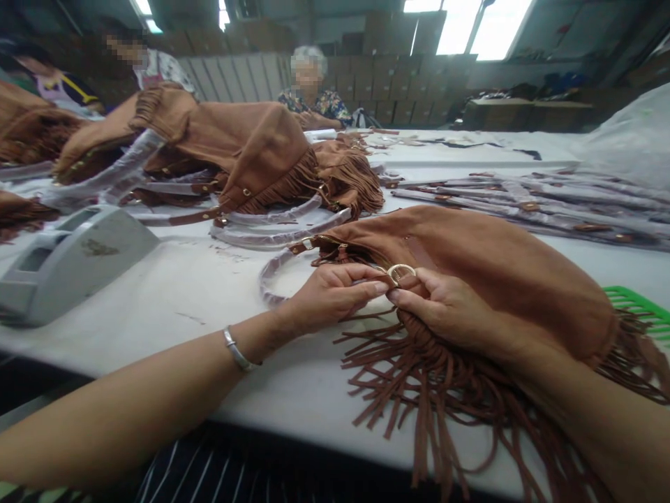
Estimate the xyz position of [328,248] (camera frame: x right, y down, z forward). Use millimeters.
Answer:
(-11, -6, 376)

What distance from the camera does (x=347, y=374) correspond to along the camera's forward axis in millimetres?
223

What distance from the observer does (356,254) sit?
0.36 m

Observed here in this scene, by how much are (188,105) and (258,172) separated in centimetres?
33.4

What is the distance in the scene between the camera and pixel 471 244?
29.6 centimetres

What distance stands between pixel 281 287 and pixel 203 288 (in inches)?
4.62

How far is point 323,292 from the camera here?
0.664 ft

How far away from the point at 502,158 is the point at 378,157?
1.593ft

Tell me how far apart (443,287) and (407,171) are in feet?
2.23

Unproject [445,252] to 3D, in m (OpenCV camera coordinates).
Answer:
(0.157, 0.002, 0.311)

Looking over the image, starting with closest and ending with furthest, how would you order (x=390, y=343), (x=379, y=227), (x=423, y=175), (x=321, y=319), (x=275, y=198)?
(x=321, y=319) < (x=390, y=343) < (x=379, y=227) < (x=275, y=198) < (x=423, y=175)

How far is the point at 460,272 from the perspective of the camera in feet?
0.97

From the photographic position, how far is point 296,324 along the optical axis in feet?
0.66

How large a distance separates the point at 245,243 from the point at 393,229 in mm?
260

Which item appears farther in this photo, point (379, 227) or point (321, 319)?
point (379, 227)

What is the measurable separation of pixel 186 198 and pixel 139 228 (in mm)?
243

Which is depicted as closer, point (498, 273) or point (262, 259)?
point (498, 273)

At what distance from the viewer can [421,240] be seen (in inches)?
13.35

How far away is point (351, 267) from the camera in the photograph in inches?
9.16

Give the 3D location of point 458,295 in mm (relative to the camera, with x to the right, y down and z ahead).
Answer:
(111, 53, 197)

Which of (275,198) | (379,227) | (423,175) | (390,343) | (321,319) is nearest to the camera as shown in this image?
(321,319)

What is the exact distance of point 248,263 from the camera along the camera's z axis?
376mm

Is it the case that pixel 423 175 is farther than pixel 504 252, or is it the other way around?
pixel 423 175
